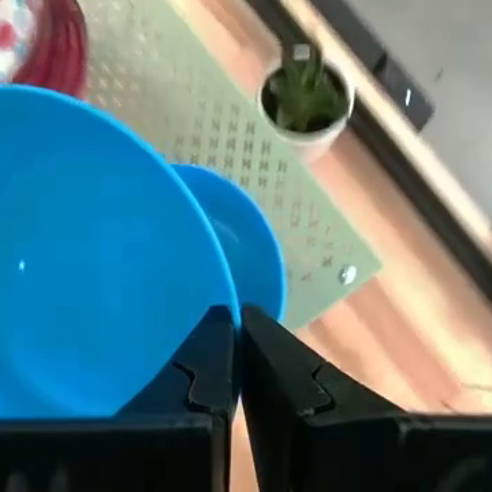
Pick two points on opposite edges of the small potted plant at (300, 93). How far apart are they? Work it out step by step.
Actual span ≈ 7.3 cm
Edges: (274, 67), (340, 133)
Span in the image = sqrt((340 - 274)^2 + (133 - 67)^2) = 93 px
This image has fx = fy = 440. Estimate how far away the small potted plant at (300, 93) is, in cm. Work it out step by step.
Depth = focal length * actual span / span in the image = 440 * 7.3 / 93 = 34.5 cm
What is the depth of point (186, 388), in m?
0.064
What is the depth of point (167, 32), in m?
0.297
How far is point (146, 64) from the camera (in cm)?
29.9
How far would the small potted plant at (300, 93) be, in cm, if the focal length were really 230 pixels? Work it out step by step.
Depth = focal length * actual span / span in the image = 230 * 7.3 / 93 = 18.1 cm
